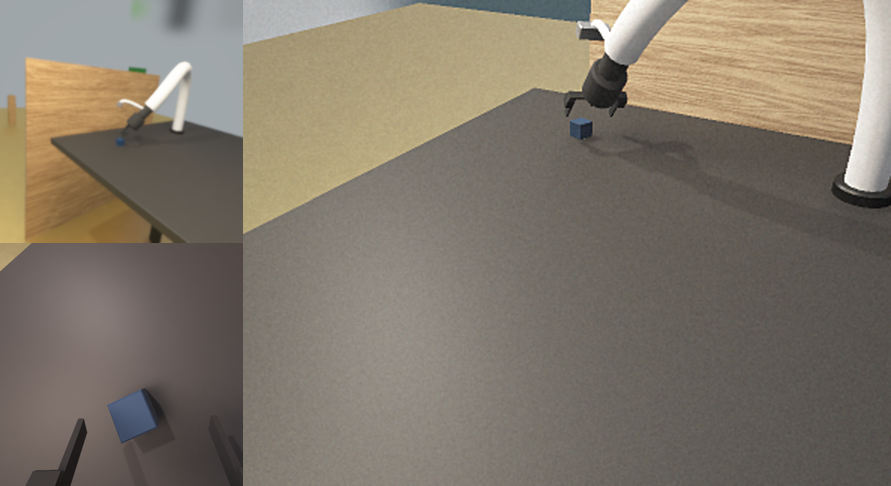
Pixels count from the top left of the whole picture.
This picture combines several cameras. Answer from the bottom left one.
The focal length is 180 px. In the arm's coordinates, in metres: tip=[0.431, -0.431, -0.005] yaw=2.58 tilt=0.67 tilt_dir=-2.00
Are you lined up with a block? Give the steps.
Block: pixel (133, 415)
Spot straight below the gripper: (148, 419)
Gap right in the picture ≈ -0.012 m
Gap up in the picture ≈ 0.003 m
Picture right, in the arm's axes = (cos(yaw), sin(yaw)) = (cos(2.58), sin(2.58)) = (-0.846, 0.533)
Picture up, in the arm's axes = (-sin(yaw), cos(yaw)) = (-0.533, -0.846)
Move = gap right × picture right + gap up × picture up = -0.012 × (-0.846, 0.533) + 0.003 × (-0.533, -0.846) = (0.009, -0.009) m
Target = tip + move = (0.431, -0.431) + (0.009, -0.009) = (0.440, -0.440) m
Length of the move = √(0.009² + (-0.009)²) = 0.013 m
Lined up (within 0.02 m)? 0.013 < 0.02, so yes
